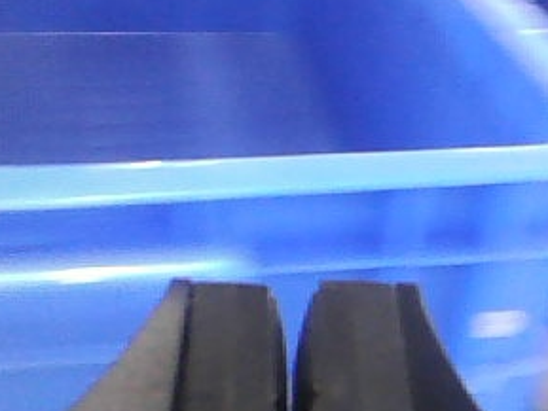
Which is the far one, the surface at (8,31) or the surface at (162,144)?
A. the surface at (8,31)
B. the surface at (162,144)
A

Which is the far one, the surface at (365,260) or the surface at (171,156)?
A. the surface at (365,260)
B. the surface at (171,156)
B

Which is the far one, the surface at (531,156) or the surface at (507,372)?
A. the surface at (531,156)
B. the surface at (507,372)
B

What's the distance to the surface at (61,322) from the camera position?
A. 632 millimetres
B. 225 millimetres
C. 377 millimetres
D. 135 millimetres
B

